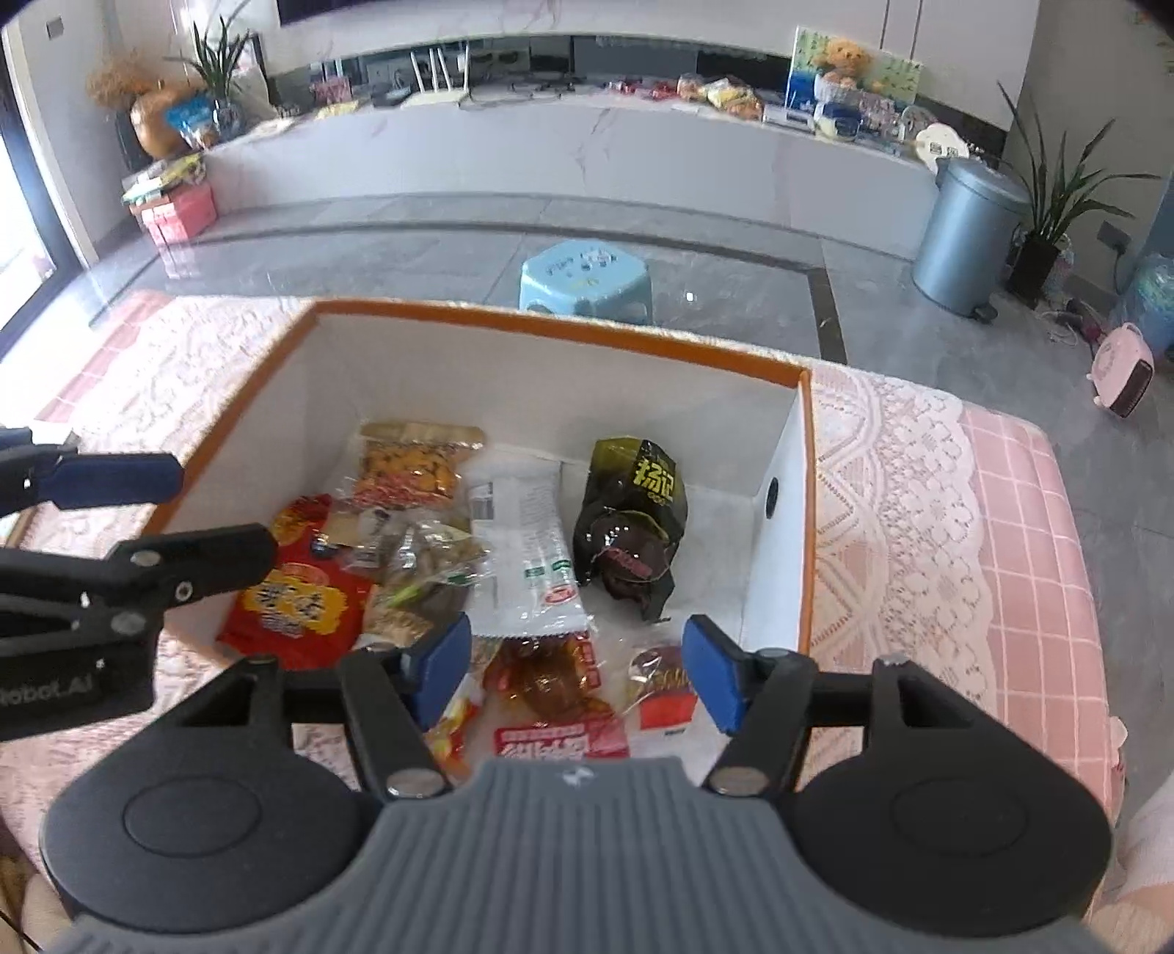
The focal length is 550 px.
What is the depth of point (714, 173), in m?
1.288
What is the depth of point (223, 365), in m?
0.442
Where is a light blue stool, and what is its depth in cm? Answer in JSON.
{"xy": [580, 276], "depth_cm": 94.2}
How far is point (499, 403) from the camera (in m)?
0.328
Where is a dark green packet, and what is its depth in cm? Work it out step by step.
Position in the image: (629, 528)
Edge pixels: (616, 598), (645, 440)
Apparent size = sqrt((645 - 616)^2 + (598 - 440)^2) = 161 px
Actual size: about 8.7 cm
Distance from the camera = focal length * actual size / apparent size = 550 * 8.7 / 161 = 29.7 cm
